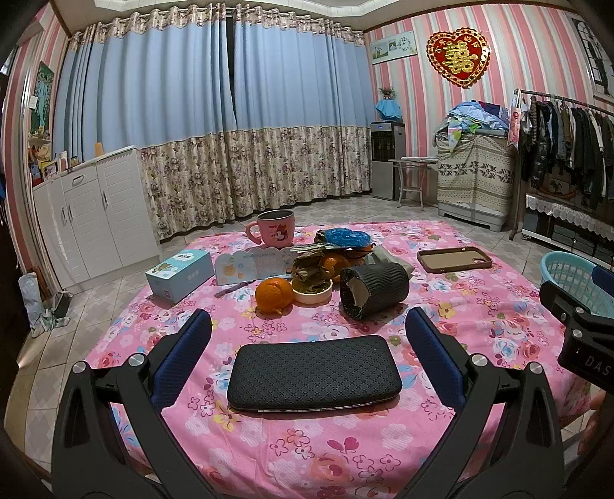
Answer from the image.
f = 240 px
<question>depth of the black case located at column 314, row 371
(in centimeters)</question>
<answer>19.0 cm.</answer>
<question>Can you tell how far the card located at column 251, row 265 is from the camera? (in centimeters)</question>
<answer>I'd estimate 39.0 cm.</answer>
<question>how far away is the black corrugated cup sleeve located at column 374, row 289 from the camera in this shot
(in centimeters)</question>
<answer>I'd estimate 25.1 cm.</answer>
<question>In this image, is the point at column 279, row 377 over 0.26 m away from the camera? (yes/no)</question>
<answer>no</answer>
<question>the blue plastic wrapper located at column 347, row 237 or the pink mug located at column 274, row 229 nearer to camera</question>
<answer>That would be the blue plastic wrapper.</answer>
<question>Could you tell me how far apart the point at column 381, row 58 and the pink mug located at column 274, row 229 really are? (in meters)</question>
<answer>About 3.439 m.</answer>
